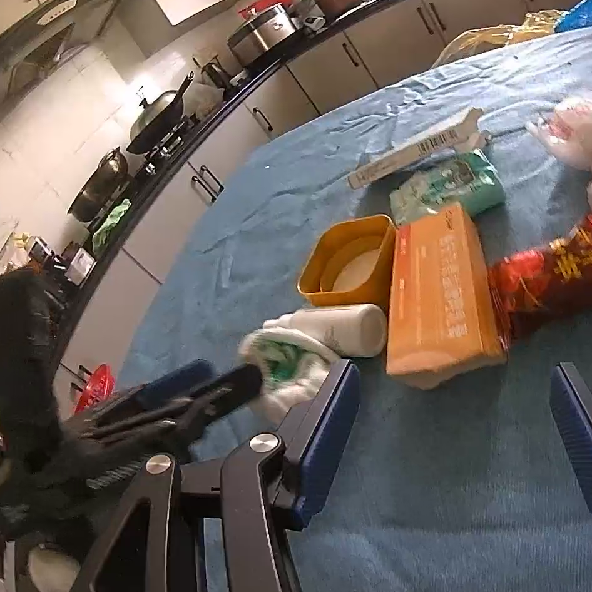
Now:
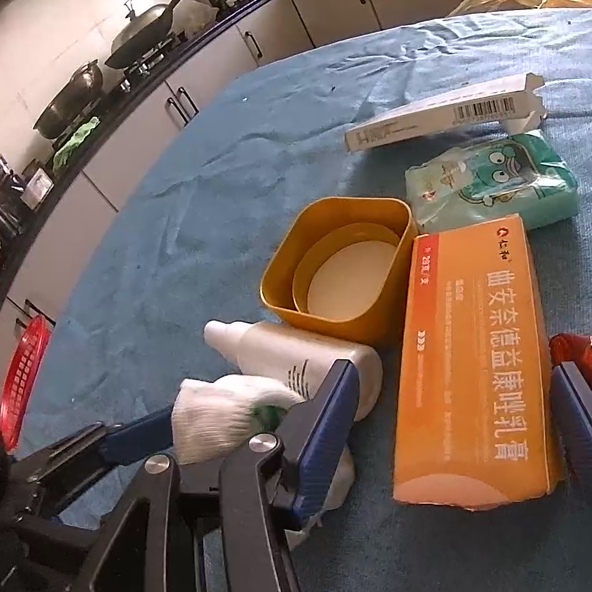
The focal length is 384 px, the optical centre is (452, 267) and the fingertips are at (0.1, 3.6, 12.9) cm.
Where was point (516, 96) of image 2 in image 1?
[457, 127]
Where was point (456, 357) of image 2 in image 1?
[422, 287]
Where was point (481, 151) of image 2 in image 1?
[436, 170]
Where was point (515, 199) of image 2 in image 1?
[457, 196]
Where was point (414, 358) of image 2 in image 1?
[398, 293]
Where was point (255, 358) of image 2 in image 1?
[299, 324]
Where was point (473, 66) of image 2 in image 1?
[441, 111]
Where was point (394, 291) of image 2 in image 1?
[386, 265]
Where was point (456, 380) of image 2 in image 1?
[423, 299]
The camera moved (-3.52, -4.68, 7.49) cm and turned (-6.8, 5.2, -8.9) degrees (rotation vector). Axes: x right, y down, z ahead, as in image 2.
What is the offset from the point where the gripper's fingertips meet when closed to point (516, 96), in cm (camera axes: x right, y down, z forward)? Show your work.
Match in image 1: (457, 127)
Lens distortion: large, but it mostly cancels out here
Corrected for the turn = (457, 127) rotated by (6.8, -5.2, 8.9) degrees = (448, 73)
Parallax in x = 448 - 516 = -68 px
Pixels from centre = 448 - 452 = -4 px
Depth = (focal length · move right - pixels from centre · move ahead) / parallax = (384 · (-3.52) - (-4) · 7.49) / (-68) = (-1351.68 - (-29.96)) / (-68) = -1321.72 / (-68) = 19.4 cm
Right of the camera ≈ 3.5 cm
Down from the camera ≈ -9.4 cm
From the fingertips = (right, down, depth) - fingertips = (3.5, -9.4, 19.4) - (0.1, 3.6, 12.9) = (3.4, -13.0, 6.5) cm
If I closed now, would that point be between the fingertips? no
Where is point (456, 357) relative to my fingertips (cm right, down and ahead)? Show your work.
Match in image 1: (422, 287)
Lens distortion: small
Corrected for the turn = (422, 287) rotated by (6.8, -5.2, 8.9) degrees = (387, 234)
Parallax in y = 234 - 357 = -123 px
Pixels from centre = 234 - 267 = -33 px
Depth = (focal length · move down - pixels from centre · move ahead) / parallax = (384 · (-4.68) - (-33) · 7.49) / (-123) = (-1797.12 - (-247.17)) / (-123) = -1549.95 / (-123) = 12.6 cm
Right of the camera = (x - centre x) · depth / focal length = (456 - 452) · 12.6 / 384 = 0.1 cm
Down from the camera = (y - centre y) · depth / focal length = (357 - 267) · 12.6 / 384 = 3.0 cm
From the fingertips = (right, down, depth) - fingertips = (0.1, 3.0, 12.6) - (0.1, 3.6, 12.9) = (0.0, -0.6, -0.3) cm
If I closed now, would that point be between the fingertips? yes
